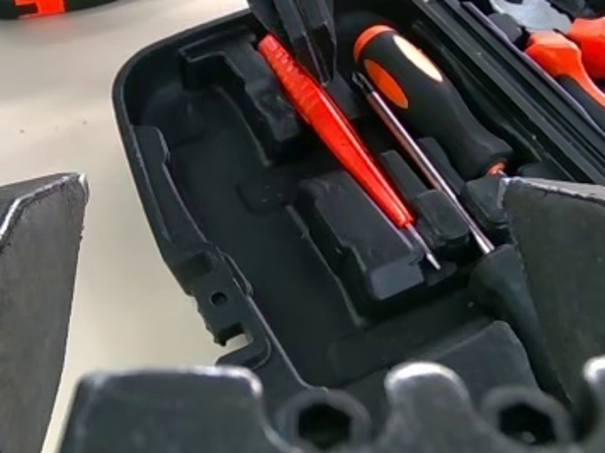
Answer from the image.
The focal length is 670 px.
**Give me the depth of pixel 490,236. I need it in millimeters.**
approximately 228 millimeters

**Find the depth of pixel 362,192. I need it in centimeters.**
approximately 23.7 centimeters

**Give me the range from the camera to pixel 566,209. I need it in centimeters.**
approximately 8.6 centimeters

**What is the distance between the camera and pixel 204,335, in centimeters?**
approximately 22.5 centimeters

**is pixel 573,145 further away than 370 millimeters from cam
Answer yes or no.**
no

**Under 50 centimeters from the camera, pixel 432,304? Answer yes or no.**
yes

